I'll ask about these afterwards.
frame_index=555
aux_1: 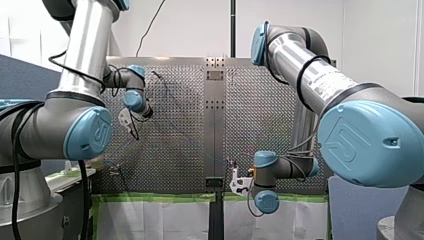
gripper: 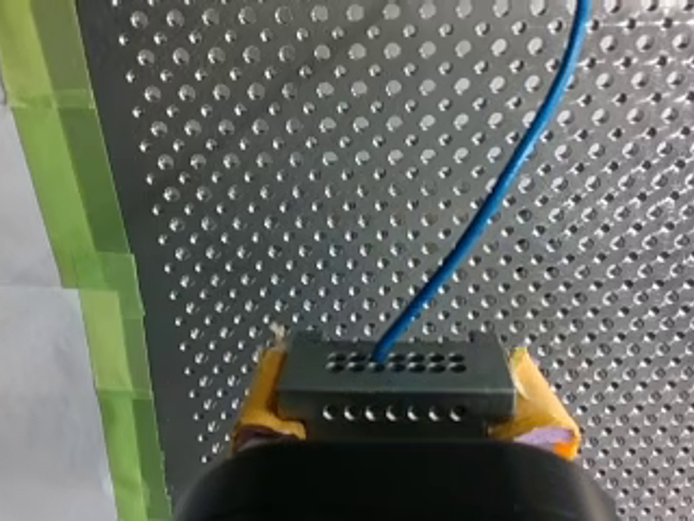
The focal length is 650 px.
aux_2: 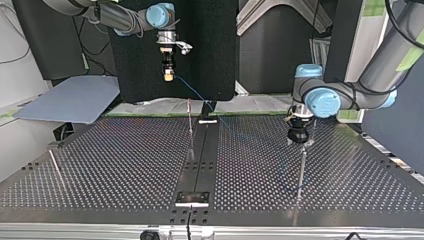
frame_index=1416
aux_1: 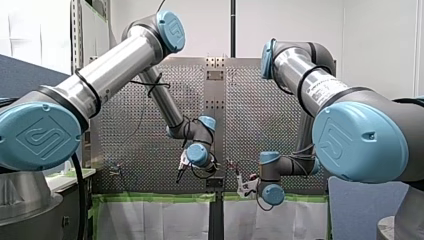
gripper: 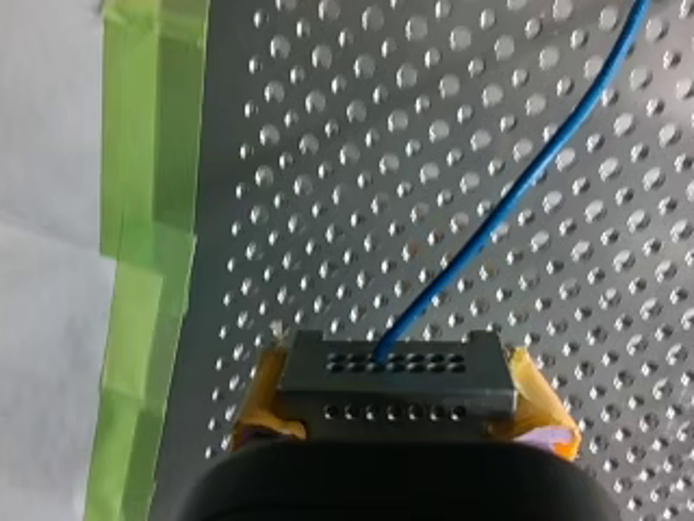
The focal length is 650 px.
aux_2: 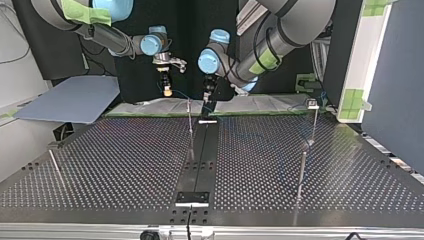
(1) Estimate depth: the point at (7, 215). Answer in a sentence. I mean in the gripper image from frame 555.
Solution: The point at (7, 215) is at a depth of 0.429 meters.
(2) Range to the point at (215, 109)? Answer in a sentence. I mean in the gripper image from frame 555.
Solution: The depth of the point at (215, 109) is 0.391 meters.
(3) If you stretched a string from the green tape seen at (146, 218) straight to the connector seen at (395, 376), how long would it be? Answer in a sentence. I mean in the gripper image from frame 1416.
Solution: The straight-line distance between the green tape seen at (146, 218) and the connector seen at (395, 376) is 0.260 meters.
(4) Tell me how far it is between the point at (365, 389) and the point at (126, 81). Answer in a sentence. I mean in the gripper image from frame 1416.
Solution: The estimated distance from the point at (126, 81) to the point at (365, 389) is 0.261 meters.
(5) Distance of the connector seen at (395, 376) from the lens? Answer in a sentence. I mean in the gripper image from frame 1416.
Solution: In camera coordinates, the connector seen at (395, 376) has a depth of 0.118 meters.
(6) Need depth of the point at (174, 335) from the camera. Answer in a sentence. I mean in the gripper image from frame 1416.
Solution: The scene depth at the point at (174, 335) is 0.369 meters.
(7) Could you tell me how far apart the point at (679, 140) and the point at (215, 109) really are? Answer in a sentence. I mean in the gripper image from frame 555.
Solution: From the point at (679, 140) to the point at (215, 109) it is 0.274 meters.
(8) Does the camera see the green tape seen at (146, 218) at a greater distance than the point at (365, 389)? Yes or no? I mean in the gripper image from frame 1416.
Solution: Yes
